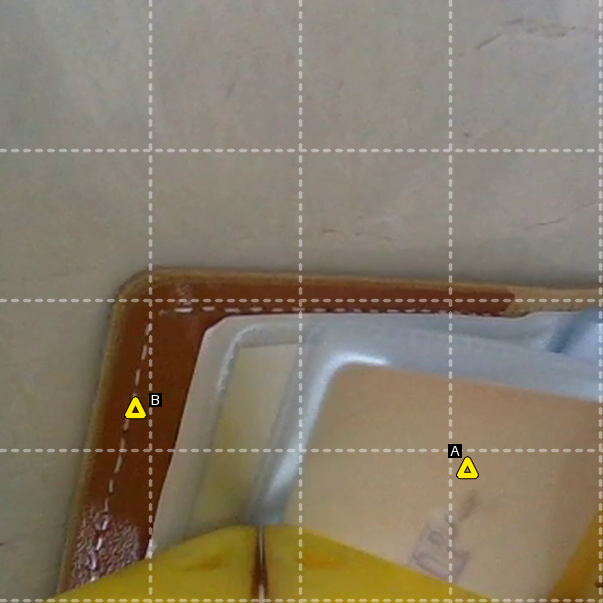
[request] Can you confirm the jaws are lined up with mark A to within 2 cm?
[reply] No.
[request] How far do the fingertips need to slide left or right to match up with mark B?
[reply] 1.4 cm to the left.
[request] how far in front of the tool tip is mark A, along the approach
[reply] Roughly 0.6 cm.
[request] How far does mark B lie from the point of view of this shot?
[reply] Roughly 7.3 cm.
